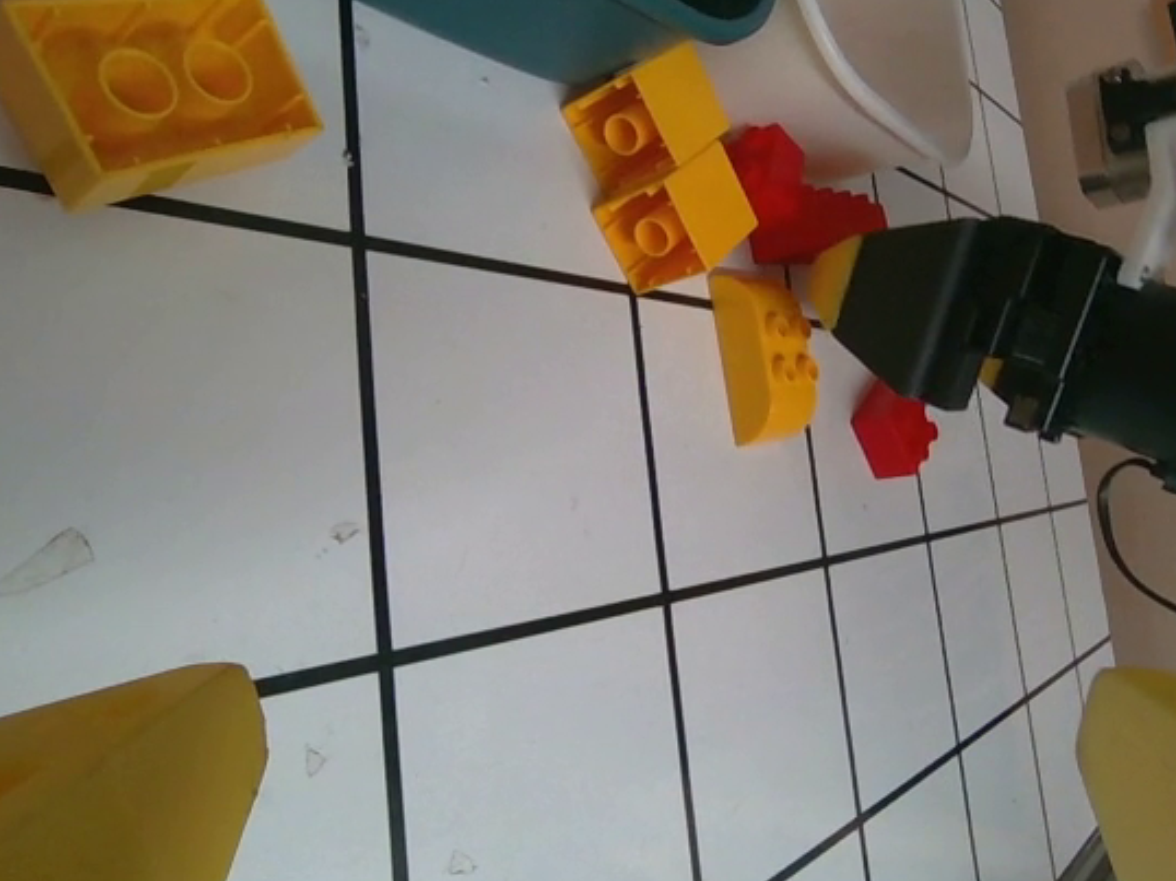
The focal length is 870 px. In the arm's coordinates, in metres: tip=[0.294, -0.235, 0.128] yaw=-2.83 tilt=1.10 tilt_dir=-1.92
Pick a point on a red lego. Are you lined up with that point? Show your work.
Red lego: at (892, 427)
Spot straight below the gripper: (198, 690)
Error right in the image ≈ 0.269 m
Error up in the image ≈ 0.107 m
Image right, in the arm's axes = (cos(yaw), sin(yaw)) = (cos(-2.83), sin(-2.83)) = (-0.952, -0.307)
Image up, in the arm's axes = (-sin(yaw), cos(yaw)) = (0.307, -0.952)
Move = error right × image right + error up × image up = 0.269 × (-0.952, -0.307) + 0.107 × (0.307, -0.952) = (-0.223, -0.184) m
Goal = tip + move = (0.294, -0.235) + (-0.223, -0.184) = (0.071, -0.419) m
Distance to move = √((-0.223)² + (-0.184)²) = 0.289 m
Lined up (within 0.02 m)? 0.289 ≥ 0.02, so no
